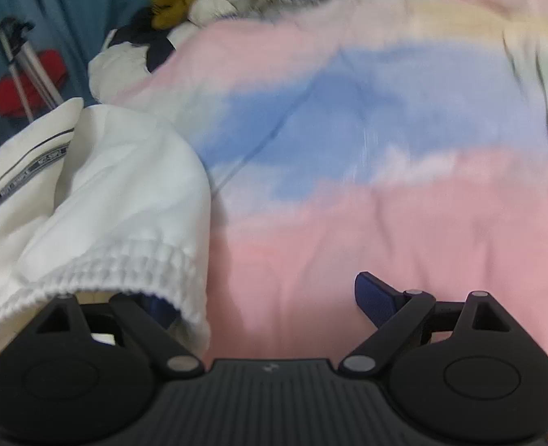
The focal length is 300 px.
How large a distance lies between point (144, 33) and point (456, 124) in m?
1.158

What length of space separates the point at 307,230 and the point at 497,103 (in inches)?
11.22

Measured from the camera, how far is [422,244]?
0.621 feet

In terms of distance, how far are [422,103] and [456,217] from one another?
160 millimetres

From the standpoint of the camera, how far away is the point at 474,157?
22.7 centimetres

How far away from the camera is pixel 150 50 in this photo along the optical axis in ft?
2.862

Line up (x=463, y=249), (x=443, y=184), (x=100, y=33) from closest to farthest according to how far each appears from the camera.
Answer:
(x=463, y=249) < (x=443, y=184) < (x=100, y=33)

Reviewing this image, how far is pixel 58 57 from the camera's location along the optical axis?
3.328 ft

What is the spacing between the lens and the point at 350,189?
0.228 m

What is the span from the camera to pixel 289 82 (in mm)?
342

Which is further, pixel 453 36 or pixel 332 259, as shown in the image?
pixel 453 36

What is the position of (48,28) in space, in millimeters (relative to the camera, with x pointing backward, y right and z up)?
(-906, -1091, 917)

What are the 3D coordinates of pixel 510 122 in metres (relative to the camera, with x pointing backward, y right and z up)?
(-0.243, 0.263, 0.107)

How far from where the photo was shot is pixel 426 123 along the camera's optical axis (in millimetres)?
266

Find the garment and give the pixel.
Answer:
[96,180]

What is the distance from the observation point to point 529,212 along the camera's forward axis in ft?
0.584

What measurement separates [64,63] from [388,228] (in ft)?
5.271

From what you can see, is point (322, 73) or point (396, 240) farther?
point (322, 73)
